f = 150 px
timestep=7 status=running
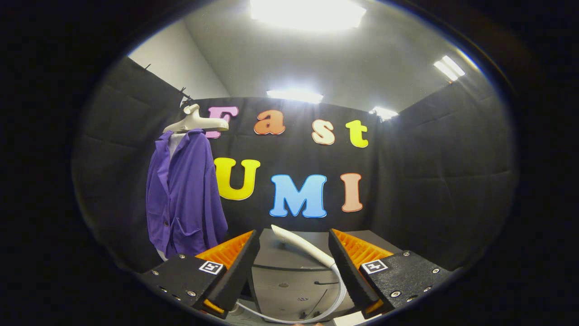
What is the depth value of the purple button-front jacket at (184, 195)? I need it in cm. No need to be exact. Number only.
38

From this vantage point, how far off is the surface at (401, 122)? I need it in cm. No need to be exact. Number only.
83

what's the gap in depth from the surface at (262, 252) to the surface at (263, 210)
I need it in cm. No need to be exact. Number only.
47

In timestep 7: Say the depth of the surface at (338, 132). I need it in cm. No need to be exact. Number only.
107

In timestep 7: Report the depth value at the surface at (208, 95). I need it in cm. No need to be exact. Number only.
181

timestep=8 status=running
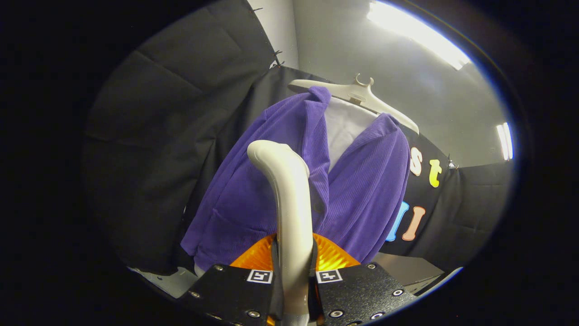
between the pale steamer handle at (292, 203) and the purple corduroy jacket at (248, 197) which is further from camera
purple corduroy jacket

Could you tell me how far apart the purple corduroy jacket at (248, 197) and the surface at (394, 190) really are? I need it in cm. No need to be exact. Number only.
27

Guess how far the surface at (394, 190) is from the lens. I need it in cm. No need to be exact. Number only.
24

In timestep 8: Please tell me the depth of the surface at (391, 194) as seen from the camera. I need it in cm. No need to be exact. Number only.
24

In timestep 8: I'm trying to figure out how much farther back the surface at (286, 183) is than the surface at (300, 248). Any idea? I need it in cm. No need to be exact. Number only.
3

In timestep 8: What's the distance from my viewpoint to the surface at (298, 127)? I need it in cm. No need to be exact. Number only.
27

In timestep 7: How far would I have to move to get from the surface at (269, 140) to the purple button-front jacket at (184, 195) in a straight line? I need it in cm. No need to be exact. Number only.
72

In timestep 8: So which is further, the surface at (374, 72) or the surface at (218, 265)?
surface at (374, 72)

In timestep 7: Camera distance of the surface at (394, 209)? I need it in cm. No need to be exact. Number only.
82

